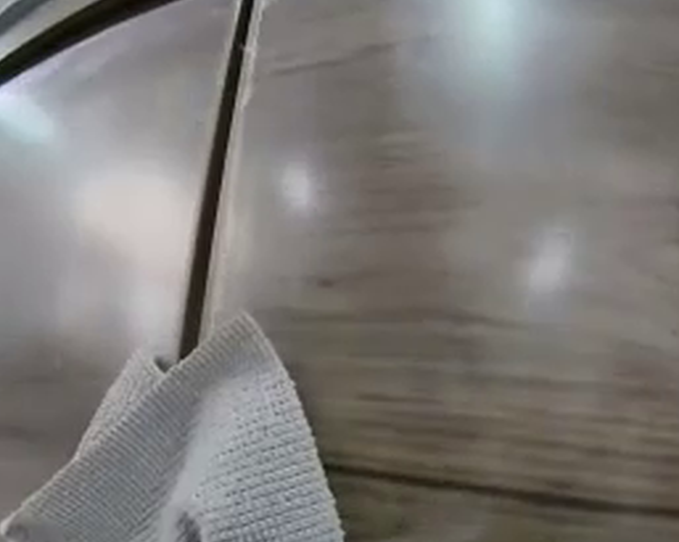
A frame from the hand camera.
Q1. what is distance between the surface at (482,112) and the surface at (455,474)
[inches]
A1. Roughly 3.9 in.

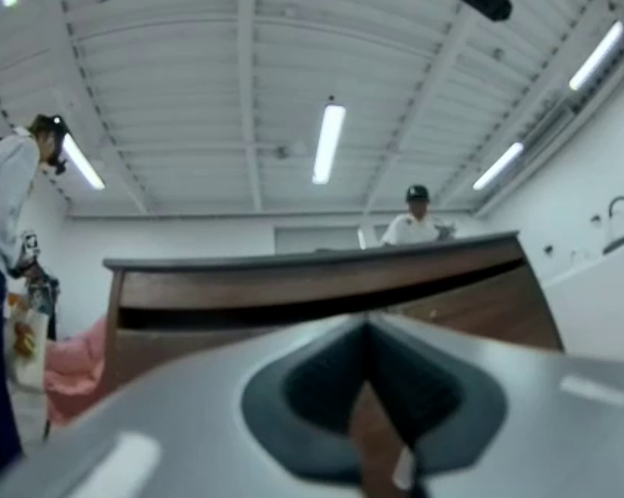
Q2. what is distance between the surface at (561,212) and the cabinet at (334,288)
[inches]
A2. Roughly 193.5 in.

